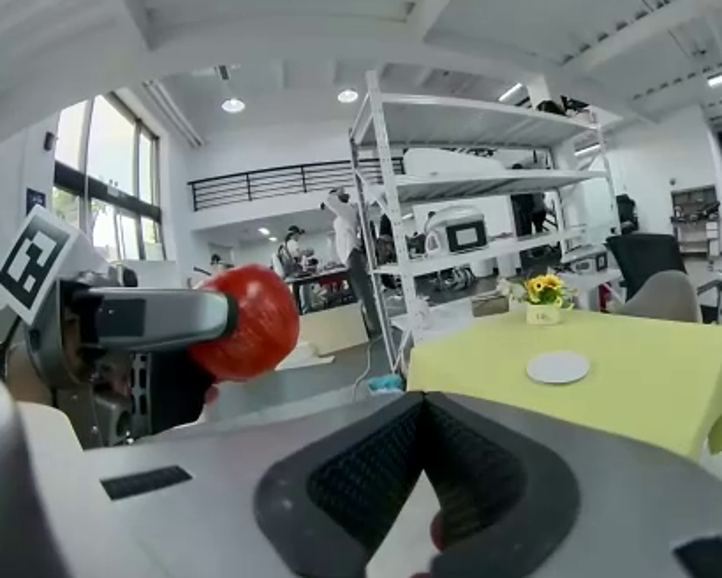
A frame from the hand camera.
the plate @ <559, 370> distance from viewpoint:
0.50m
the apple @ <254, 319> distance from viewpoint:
0.16m
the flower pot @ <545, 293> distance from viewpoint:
0.76m
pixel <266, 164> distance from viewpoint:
6.48m
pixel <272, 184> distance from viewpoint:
6.61m
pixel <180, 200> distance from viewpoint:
5.83m
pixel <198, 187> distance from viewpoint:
6.34m
